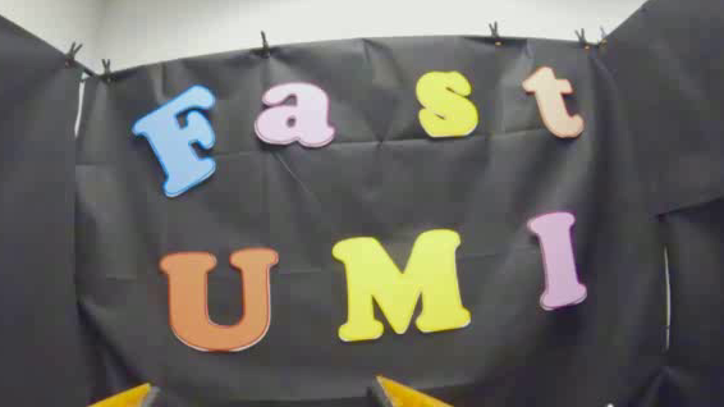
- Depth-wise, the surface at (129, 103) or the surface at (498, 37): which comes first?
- The surface at (129, 103), it seems.
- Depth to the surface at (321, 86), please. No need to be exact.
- Approximately 128 centimeters.
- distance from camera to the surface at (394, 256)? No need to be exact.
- 111 centimeters.
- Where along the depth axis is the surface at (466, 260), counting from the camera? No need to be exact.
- Looks like 113 centimeters.
